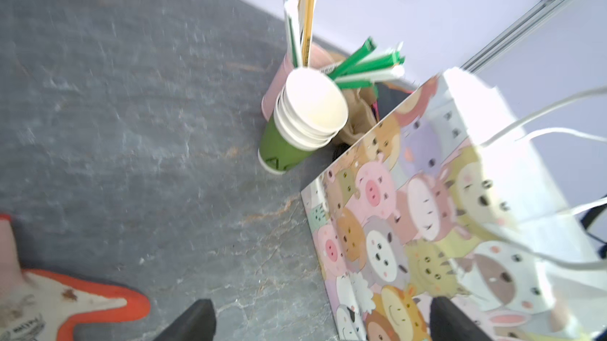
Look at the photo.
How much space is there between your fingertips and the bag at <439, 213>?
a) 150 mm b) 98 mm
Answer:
a
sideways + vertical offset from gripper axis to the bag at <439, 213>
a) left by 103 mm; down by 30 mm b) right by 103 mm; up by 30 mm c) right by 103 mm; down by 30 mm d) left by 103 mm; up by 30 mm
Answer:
c
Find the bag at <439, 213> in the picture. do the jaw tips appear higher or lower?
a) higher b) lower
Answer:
b
